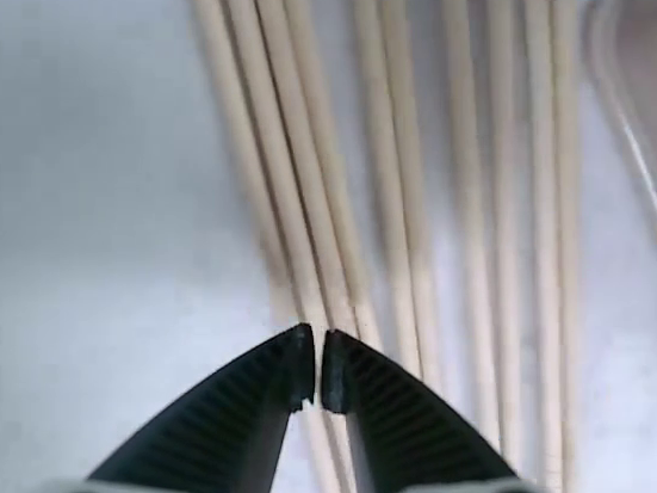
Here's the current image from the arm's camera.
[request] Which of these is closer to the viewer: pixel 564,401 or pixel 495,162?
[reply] Pixel 495,162, it seems.
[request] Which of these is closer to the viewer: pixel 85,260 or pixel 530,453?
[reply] Pixel 85,260, it seems.
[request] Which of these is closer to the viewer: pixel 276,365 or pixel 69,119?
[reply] Pixel 276,365, it seems.
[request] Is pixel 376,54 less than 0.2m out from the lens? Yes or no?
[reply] Yes
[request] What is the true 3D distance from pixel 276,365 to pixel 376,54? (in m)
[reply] 0.081m or so.
